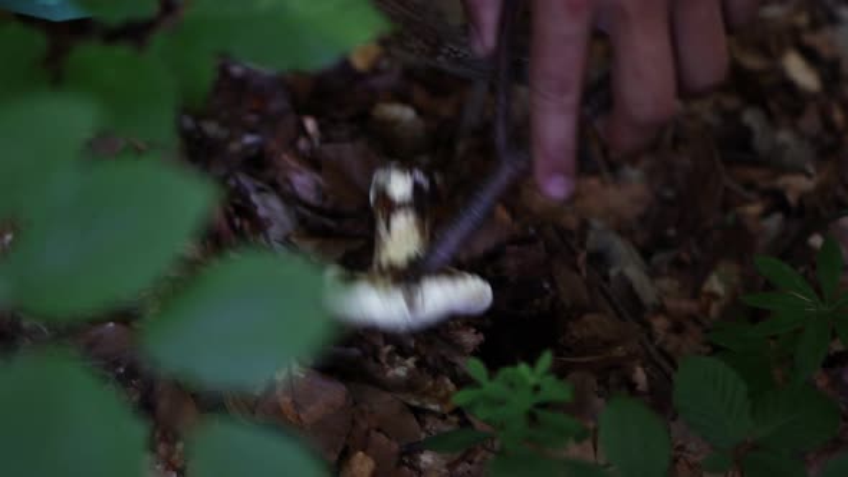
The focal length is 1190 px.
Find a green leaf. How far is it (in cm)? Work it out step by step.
Position in the image: (240, 322)
Edge pixels: (147, 354), (321, 292)
Size in the image = √((321 - 147)² + (354 - 292)²) = 185 px
True size ≈ 6.5 cm
Distance from the camera = focal length × true size / size in the image = 1190 × 6.5 / 185 = 41.8 cm
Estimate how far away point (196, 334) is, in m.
0.42
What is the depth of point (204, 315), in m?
0.42
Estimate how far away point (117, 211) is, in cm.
41.8
